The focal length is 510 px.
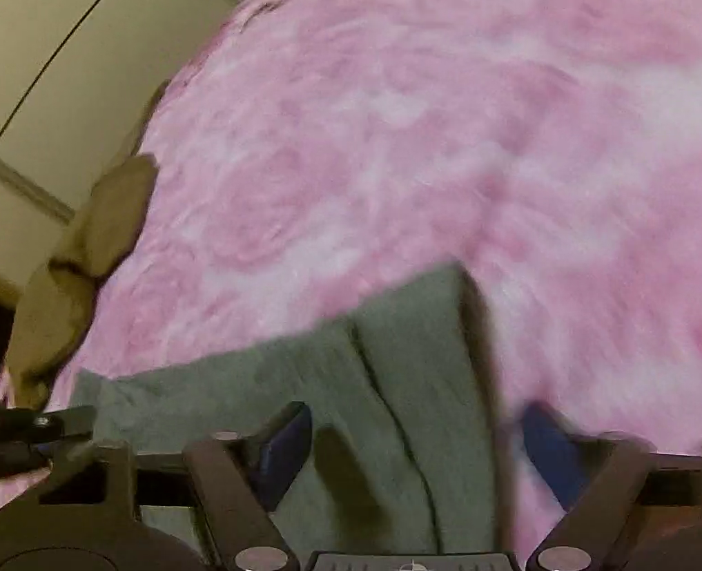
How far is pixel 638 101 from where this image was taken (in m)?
0.165

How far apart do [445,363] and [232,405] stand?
0.101m

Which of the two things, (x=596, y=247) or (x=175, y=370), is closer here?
(x=596, y=247)

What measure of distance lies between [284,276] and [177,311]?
105 mm

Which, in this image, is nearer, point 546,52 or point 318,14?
point 546,52

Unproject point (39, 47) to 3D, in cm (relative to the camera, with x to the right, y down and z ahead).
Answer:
(-87.1, -63.8, 111.2)

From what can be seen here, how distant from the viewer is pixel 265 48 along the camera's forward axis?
0.458m

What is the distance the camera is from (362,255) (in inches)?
8.93

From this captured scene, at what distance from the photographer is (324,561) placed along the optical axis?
0.193 feet

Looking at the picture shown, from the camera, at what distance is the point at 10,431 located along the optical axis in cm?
26.9

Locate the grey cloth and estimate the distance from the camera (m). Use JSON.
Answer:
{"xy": [413, 362], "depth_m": 0.155}

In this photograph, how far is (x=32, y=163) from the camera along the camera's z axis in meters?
1.216

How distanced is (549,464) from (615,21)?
198mm

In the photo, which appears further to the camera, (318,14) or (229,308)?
(318,14)

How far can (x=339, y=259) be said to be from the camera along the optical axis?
0.237 m

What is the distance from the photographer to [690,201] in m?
0.136

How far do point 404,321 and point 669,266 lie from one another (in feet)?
0.279

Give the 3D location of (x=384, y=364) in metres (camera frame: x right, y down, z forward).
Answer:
(0.010, 0.025, 0.161)
